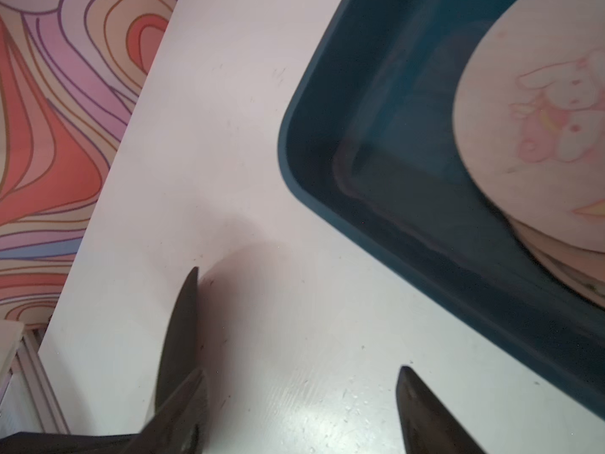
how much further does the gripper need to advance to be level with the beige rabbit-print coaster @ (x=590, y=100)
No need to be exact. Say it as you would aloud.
eleven centimetres
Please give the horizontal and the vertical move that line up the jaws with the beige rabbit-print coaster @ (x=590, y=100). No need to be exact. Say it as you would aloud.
right by sixteen centimetres, then up by seven centimetres
